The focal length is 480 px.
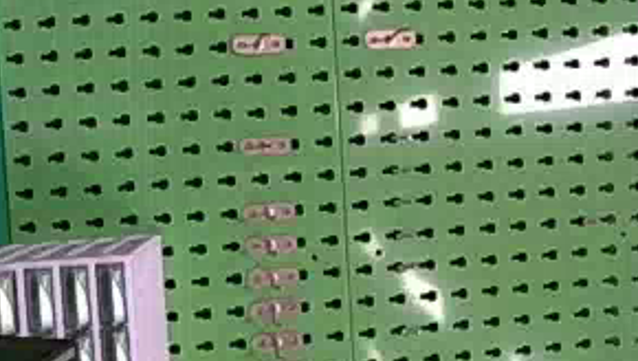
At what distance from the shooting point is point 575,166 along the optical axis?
0.761 metres

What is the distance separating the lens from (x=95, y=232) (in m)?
0.702

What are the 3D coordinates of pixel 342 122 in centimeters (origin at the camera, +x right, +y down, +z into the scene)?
(3.5, -9.0, 72.4)

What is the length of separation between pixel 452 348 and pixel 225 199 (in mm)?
426

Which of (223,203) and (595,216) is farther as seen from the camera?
(595,216)

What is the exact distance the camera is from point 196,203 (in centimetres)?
71.4

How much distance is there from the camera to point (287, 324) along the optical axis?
740 mm

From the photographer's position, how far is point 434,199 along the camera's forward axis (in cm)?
74.5

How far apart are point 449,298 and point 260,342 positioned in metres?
0.302

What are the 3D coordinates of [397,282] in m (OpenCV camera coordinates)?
(0.121, 0.158, 0.750)

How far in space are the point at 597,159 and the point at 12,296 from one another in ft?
2.778

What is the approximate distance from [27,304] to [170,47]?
1.287ft

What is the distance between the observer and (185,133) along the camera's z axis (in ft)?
2.313

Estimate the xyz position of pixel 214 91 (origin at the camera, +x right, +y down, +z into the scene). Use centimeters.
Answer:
(-15.7, -13.4, 70.4)

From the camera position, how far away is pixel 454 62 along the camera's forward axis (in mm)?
732

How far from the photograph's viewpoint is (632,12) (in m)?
0.749

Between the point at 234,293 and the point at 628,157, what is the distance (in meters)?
0.661

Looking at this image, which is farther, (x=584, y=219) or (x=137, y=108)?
(x=584, y=219)

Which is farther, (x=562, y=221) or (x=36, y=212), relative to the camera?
(x=562, y=221)

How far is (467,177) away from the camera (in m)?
0.748

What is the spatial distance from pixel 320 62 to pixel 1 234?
527mm
